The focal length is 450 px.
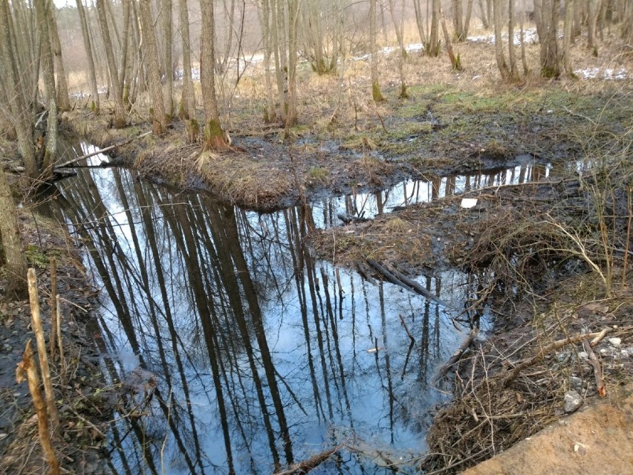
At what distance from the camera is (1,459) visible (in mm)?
3836

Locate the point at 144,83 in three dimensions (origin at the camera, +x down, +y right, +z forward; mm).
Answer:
(-7192, -8043, 21000)

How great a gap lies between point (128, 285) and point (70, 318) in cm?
146

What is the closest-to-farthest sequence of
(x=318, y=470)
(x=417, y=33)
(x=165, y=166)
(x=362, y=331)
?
(x=318, y=470)
(x=362, y=331)
(x=165, y=166)
(x=417, y=33)

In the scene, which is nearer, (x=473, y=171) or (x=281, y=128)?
(x=473, y=171)

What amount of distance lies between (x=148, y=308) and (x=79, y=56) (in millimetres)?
46089

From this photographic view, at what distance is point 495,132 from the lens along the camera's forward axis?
12383mm

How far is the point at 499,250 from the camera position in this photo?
21.2ft

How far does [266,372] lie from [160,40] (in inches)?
1023

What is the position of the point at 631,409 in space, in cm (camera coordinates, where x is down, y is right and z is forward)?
(120, 220, 313)

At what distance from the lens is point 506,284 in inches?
254

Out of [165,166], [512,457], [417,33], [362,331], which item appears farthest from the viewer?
[417,33]

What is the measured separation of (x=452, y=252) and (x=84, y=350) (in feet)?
18.5

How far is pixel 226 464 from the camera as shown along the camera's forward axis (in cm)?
433

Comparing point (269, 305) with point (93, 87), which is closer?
point (269, 305)

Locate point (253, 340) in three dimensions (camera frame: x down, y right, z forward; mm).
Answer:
(1403, -859, 6145)

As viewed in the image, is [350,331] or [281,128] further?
[281,128]

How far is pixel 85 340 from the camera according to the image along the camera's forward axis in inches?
240

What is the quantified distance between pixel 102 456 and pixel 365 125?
11971 millimetres

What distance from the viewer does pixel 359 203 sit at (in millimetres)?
10219

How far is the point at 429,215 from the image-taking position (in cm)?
860

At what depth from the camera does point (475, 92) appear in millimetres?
16125

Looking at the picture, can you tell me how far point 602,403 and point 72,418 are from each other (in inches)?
187
